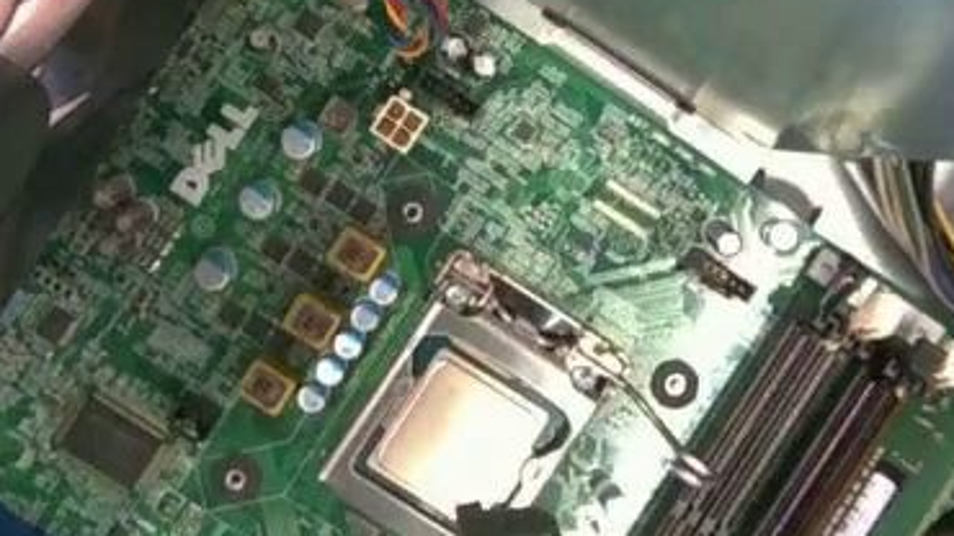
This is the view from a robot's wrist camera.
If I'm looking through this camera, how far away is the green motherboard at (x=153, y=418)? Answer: 23.9cm.
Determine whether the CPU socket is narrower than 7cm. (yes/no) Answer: Yes.
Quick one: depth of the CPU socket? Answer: 23.7cm.
